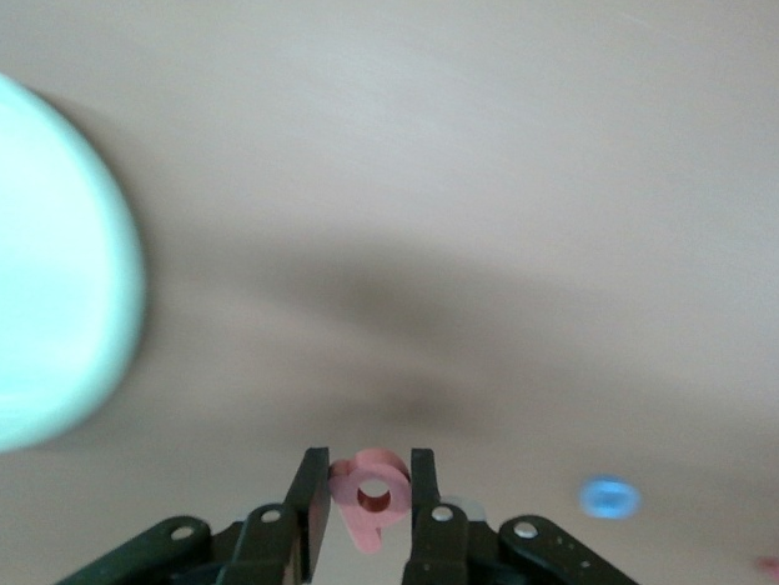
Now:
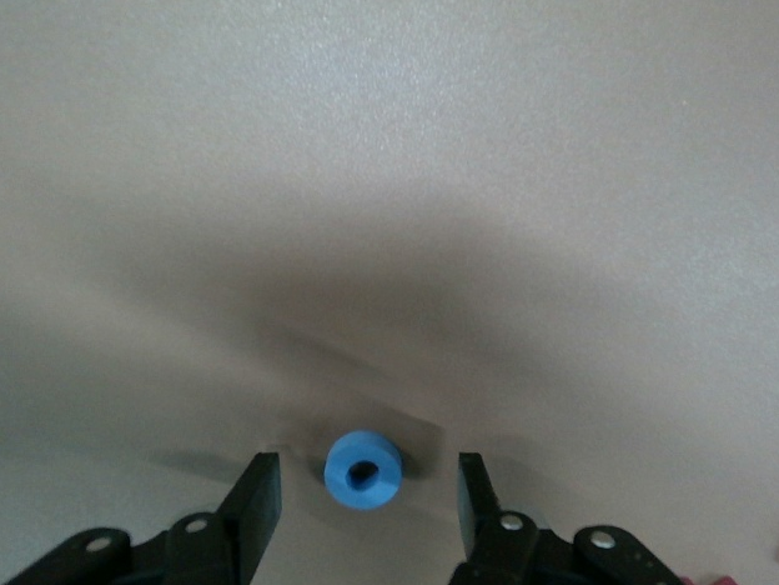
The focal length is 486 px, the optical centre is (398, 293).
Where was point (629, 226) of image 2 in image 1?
[749, 345]
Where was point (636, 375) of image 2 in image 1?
[765, 422]
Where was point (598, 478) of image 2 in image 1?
[752, 483]
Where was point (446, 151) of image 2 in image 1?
[646, 325]
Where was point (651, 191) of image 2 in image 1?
[759, 326]
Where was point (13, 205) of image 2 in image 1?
[427, 388]
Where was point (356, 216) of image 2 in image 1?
[602, 365]
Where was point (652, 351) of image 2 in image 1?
[773, 408]
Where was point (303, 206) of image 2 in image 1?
[574, 364]
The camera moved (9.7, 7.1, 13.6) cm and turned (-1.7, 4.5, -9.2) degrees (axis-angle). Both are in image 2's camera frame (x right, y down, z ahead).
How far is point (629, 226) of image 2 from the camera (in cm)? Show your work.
Match in image 1: (749, 345)
Lens distortion: small
With the camera's turn undone = (749, 345) rotated by (1.7, -4.5, 9.2) degrees = (682, 378)
Shift in y = 378 - 226 = 152 px
Pixels from centre = 378 - 293 = 85 px
Depth = (focal length * move down - pixels from centre * move ahead) / shift = (486 * 7.1 - 85 * 13.6) / 152 = (3450.6 - 1156) / 152 = 2294.6 / 152 = 15.1 cm
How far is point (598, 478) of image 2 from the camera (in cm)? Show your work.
Match in image 1: (752, 483)
Lens distortion: small
With the camera's turn undone = (752, 483) rotated by (1.7, -4.5, 9.2) degrees = (662, 506)
Shift in x = 662 - 598 = 64 px
Pixels from centre = 662 - 398 = 264 px
Depth = (focal length * move right - pixels from centre * move ahead) / shift = (486 * 9.7 - 264 * 13.6) / 64 = (4714.2 - 3590.4) / 64 = 1123.8 / 64 = 17.6 cm
